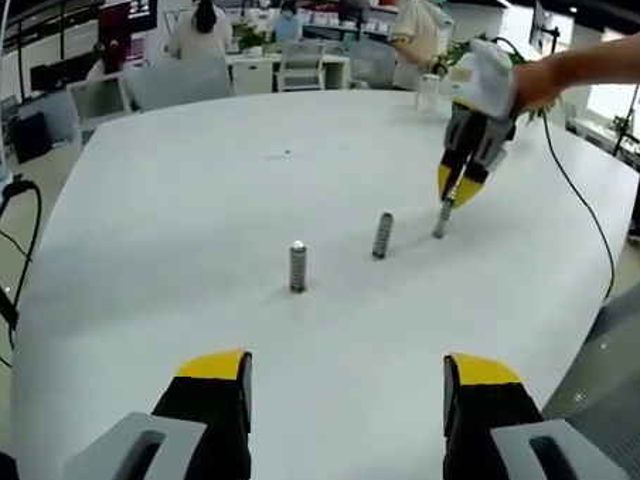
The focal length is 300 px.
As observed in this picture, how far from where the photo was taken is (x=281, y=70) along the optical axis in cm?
266.6

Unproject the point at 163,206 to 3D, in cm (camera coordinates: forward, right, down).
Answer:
(41.8, -24.4, -4.8)

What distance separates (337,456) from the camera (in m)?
0.18

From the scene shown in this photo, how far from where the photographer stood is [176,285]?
30.0 cm

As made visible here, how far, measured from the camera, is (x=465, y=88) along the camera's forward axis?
24.3cm

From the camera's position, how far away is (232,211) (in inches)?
16.30

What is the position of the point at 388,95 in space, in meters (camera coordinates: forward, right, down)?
(1.189, 0.293, -0.638)

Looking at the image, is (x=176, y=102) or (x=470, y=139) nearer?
(x=470, y=139)

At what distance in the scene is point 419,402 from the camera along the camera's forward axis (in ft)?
0.69

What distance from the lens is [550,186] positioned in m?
0.57

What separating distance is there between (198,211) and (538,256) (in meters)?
0.51

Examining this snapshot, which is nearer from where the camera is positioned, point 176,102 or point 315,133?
point 315,133

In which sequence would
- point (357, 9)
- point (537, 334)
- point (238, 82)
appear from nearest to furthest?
1. point (537, 334)
2. point (238, 82)
3. point (357, 9)

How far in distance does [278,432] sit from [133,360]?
0.480 ft

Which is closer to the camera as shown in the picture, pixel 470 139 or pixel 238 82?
pixel 470 139

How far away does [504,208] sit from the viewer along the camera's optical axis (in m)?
0.46

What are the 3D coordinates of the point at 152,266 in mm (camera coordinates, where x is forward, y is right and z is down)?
(318, -202, 35)

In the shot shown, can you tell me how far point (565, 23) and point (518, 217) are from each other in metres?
6.03

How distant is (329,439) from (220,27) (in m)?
2.57

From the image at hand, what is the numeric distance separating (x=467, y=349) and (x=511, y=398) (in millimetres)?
208

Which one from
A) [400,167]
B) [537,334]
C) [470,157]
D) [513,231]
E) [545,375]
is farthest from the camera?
[400,167]

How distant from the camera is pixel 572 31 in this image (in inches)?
112.16

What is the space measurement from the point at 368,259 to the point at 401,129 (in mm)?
569
